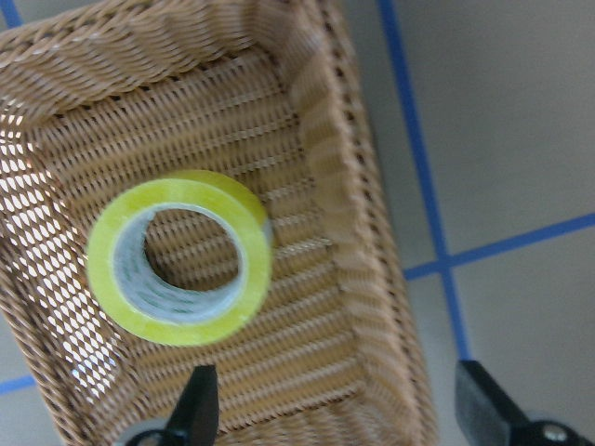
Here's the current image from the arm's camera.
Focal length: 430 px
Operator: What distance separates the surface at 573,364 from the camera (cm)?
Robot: 35.5 centimetres
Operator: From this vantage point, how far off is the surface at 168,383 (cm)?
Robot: 33.3 centimetres
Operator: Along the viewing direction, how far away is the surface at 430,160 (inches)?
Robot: 12.2 inches
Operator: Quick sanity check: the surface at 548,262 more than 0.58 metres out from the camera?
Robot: No
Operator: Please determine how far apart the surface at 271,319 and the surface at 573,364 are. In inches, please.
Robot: 10.0 inches
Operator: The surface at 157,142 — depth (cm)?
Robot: 29.2 centimetres
